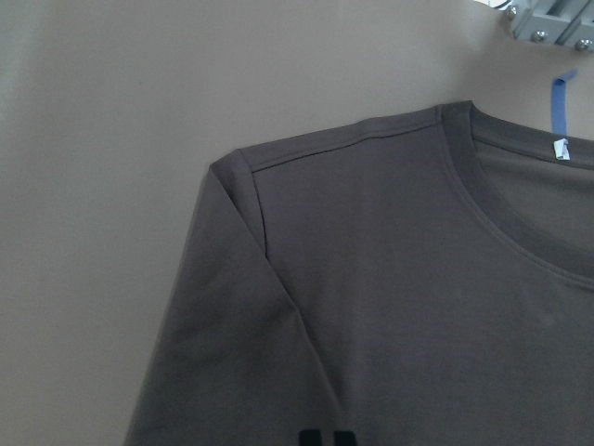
Q1. What's the depth of the point at (92, 213) in this frame? Roughly is fine.
A1. 25 cm

Q2. Which has the larger distance to the camera, the point at (377, 33) or the point at (430, 181)?
A2. the point at (377, 33)

Q3. What's the distance to the point at (162, 429) from the camera position? Roughly is fine.
A3. 21 cm

Q4. Can you tell how far the point at (496, 111) is from the camera? Roughly is fine.
A4. 29 cm

Q5. The point at (345, 56) closer than 68 cm to the lens? Answer yes or no.
A5. yes

